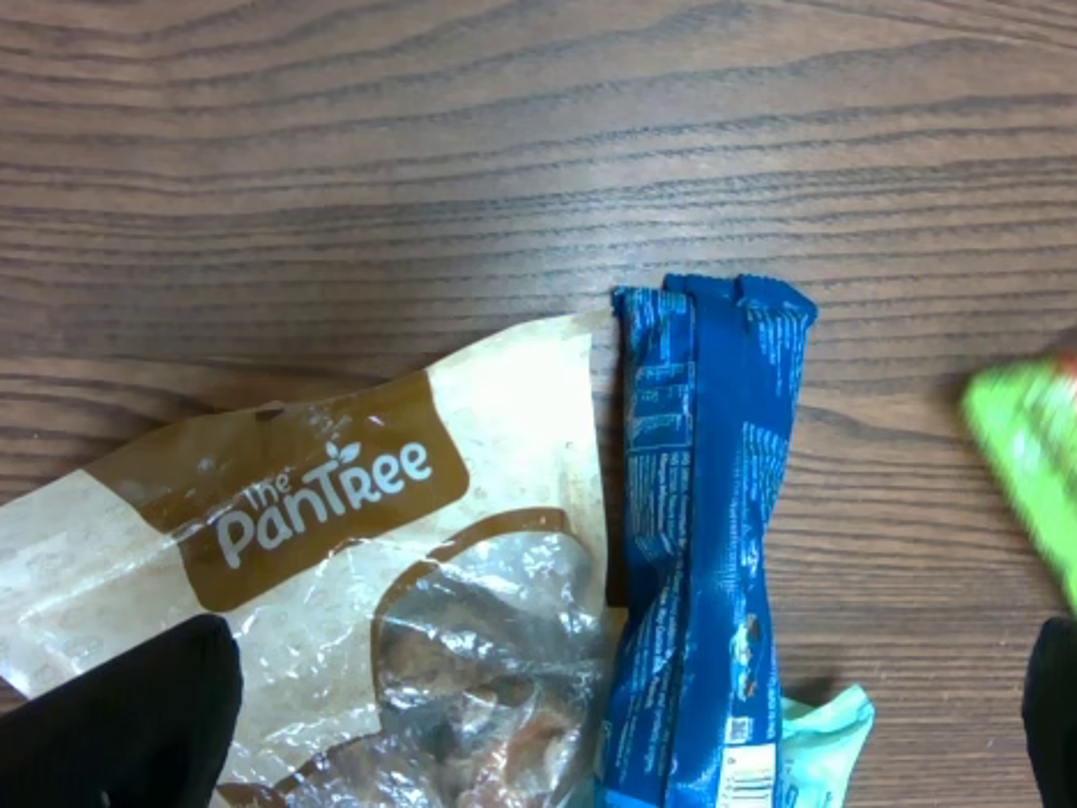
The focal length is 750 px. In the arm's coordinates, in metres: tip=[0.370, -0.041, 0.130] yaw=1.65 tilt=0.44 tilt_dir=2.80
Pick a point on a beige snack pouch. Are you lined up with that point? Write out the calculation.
Beige snack pouch: at (371, 521)
Where the gripper would land: (542, 499)
Error right in the picture ~ -0.043 m
Error up in the picture ~ -0.003 m
Picture right, in the arm's axes = (cos(yaw), sin(yaw)) = (cos(1.65), sin(1.65)) = (-0.079, 0.997)
Picture up, in the arm's axes = (-sin(yaw), cos(yaw)) = (-0.997, -0.079)
Move = error right * picture right + error up * picture up = -0.043 * (-0.079, 0.997) + (-0.003) * (-0.997, -0.079) = (0.006, -0.043) m
New position = tip + move = (0.370, -0.041) + (0.006, -0.043) = (0.376, -0.084) m
Length of the move = sqrt(0.006**2 + (-0.043)**2) = 0.043 m
Lined up (within 0.02 m)? 0.043 >= 0.02, so no
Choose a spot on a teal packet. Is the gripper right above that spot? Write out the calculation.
Teal packet: at (827, 730)
Where the gripper would land: (542, 499)
Error right in the picture ~ 0.091 m
Error up in the picture ~ -0.077 m
Picture right, in the arm's axes = (cos(yaw), sin(yaw)) = (cos(1.65), sin(1.65)) = (-0.079, 0.997)
Picture up, in the arm's axes = (-sin(yaw), cos(yaw)) = (-0.997, -0.079)
Move = error right * picture right + error up * picture up = 0.091 * (-0.079, 0.997) + (-0.077) * (-0.997, -0.079) = (0.070, 0.097) m
New position = tip + move = (0.370, -0.041) + (0.070, 0.097) = (0.440, 0.056) m
Length of the move = sqrt(0.070**2 + 0.097**2) = 0.120 m
Lined up (within 0.02 m)? 0.120 >= 0.02, so no
